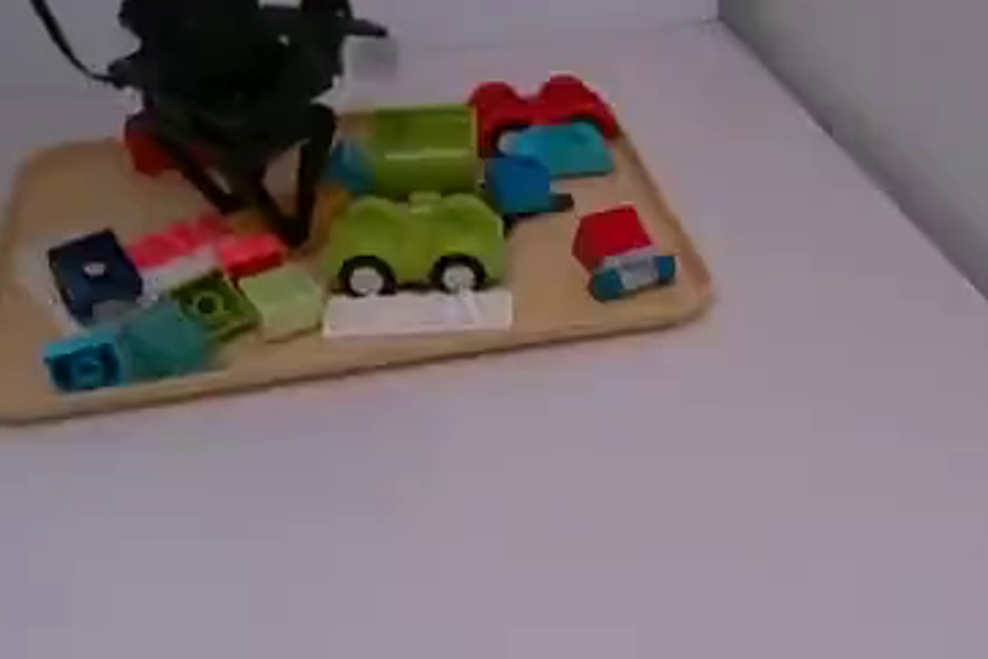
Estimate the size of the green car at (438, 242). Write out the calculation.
Physical size ≈ 9.8 cm
Edge pixels: (321, 249), (506, 239)
Size in pixels = √((506 - 321)² + (249 - 239)²) = 185 px
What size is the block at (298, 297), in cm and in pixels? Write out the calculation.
Physical size ≈ 3.3 cm
Edge pixels: (256, 311), (321, 290)
Size in pixels = √((321 - 256)² + (311 - 290)²) = 68 px
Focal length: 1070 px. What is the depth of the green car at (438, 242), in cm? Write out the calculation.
Distance from the camera = focal length × physical size / size in pixels = 1070 × 9.8 / 185 = 56.7 cm
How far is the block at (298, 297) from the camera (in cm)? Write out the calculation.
Distance from the camera = focal length × physical size / size in pixels = 1070 × 3.3 / 68 = 51.9 cm
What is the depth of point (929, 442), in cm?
50.7
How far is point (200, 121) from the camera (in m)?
0.514
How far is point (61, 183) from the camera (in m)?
0.656
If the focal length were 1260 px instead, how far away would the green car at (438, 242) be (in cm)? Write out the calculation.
Distance from the camera = focal length × physical size / size in pixels = 1260 × 9.8 / 185 = 66.7 cm
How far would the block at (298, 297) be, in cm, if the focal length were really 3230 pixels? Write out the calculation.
Distance from the camera = focal length × physical size / size in pixels = 3230 × 3.3 / 68 = 156.8 cm
